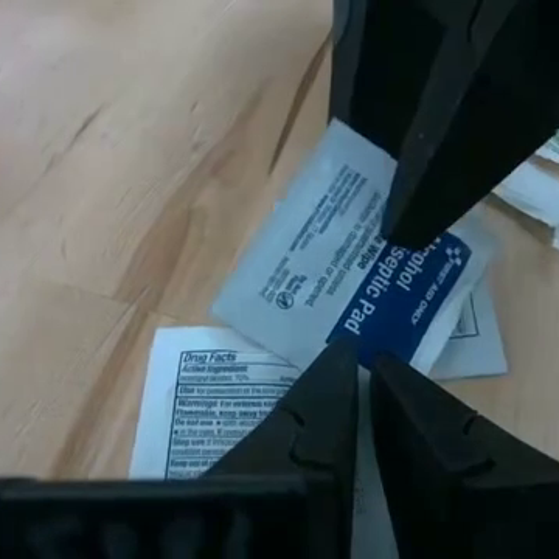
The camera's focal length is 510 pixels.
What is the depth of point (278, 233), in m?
0.110
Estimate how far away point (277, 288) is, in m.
0.109
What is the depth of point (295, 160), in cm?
14.5
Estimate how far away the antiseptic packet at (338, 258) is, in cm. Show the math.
Actual size ≈ 4.8 cm
Edge pixels: (271, 215), (451, 331)
Apparent size = sqrt((451 - 271)^2 + (331 - 215)^2) = 214 px
Distance from the camera = focal length * actual size / apparent size = 510 * 4.8 / 214 = 11.4 cm
